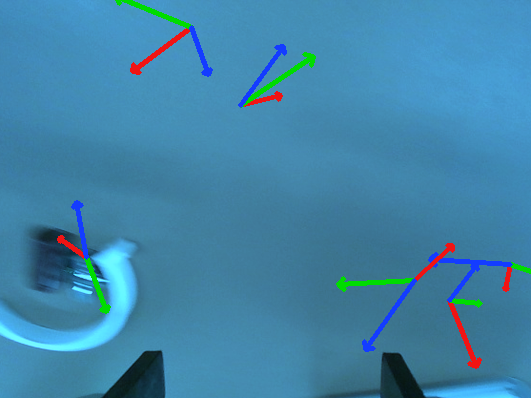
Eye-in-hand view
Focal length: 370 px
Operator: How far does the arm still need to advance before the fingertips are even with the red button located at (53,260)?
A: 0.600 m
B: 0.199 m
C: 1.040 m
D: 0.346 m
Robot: B
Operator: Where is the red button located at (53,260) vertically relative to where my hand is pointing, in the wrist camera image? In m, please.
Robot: Up 0.017 m
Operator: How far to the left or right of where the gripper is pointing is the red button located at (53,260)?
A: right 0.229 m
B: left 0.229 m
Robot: B
